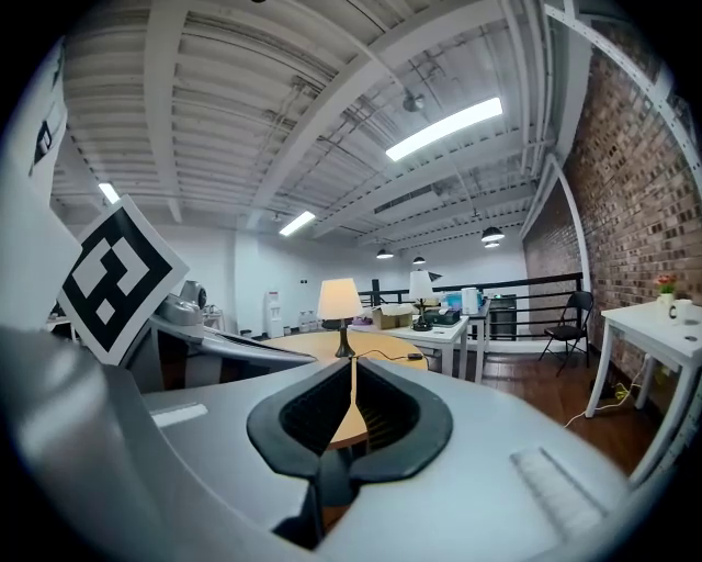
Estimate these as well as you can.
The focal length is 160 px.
Input: What depth does the camera see the surface at (360, 324) at? [m]
Output: The depth is 1.31 m.
Input: What depth does the camera see the surface at (207, 200) at? [m]
Output: The depth is 2.53 m.
Input: What depth does the camera see the surface at (246, 318) at? [m]
Output: The depth is 3.35 m.
